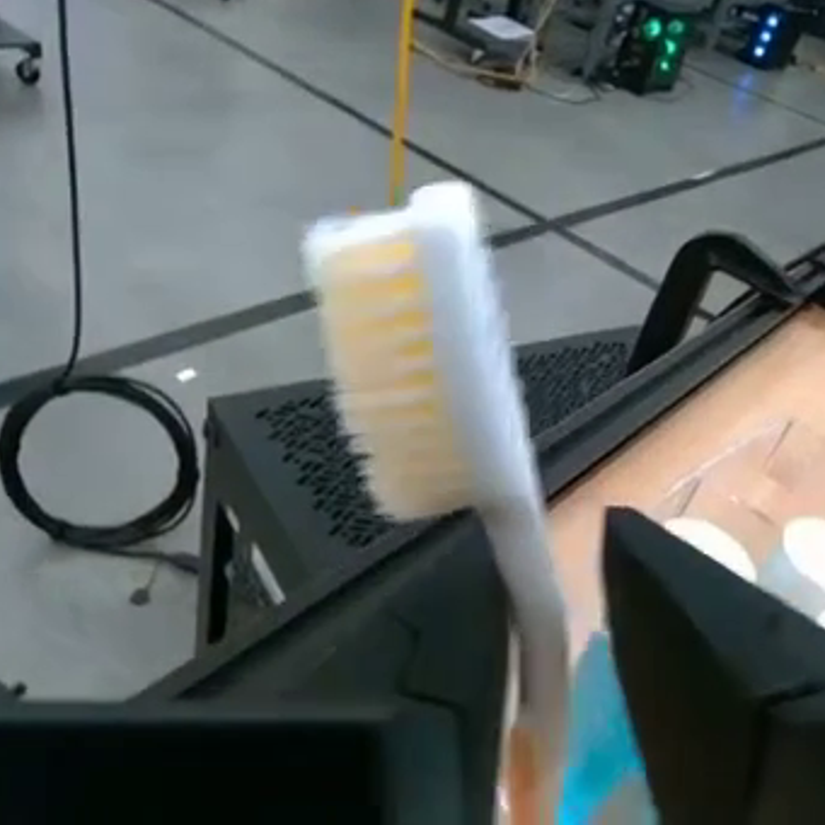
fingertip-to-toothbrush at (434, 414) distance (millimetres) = 38
